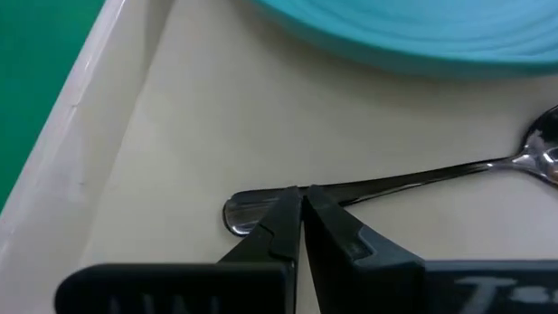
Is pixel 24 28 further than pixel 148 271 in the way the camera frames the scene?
Yes

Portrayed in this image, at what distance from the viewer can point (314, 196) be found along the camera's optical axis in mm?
93

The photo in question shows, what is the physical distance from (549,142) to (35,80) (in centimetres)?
24.7

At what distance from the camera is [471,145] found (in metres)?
0.121

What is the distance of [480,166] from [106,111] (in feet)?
0.521

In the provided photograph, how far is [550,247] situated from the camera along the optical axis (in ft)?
0.342

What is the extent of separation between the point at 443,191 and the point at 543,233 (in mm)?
36

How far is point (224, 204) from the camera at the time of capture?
0.119 meters

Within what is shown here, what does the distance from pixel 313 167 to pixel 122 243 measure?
8.2 cm

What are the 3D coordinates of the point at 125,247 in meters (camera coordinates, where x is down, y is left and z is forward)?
(0.036, 0.061, 0.115)

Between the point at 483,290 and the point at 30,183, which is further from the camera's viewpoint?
the point at 30,183

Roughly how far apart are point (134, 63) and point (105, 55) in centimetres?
1.4

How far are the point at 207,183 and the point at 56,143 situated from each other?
5.8 centimetres

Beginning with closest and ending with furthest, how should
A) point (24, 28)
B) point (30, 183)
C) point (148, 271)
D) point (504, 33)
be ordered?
point (148, 271)
point (30, 183)
point (504, 33)
point (24, 28)

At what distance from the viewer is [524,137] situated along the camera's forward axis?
0.397ft

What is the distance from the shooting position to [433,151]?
121 mm

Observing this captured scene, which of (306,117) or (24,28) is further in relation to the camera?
(24,28)

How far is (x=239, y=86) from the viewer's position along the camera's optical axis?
140 millimetres

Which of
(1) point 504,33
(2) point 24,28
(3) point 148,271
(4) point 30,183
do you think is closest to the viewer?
(3) point 148,271

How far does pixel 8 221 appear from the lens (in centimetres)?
9.8

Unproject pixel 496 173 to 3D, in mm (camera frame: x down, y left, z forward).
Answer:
(7, -87, 117)

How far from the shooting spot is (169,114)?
0.451 ft

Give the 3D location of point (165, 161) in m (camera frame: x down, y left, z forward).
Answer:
(0.002, 0.050, 0.128)
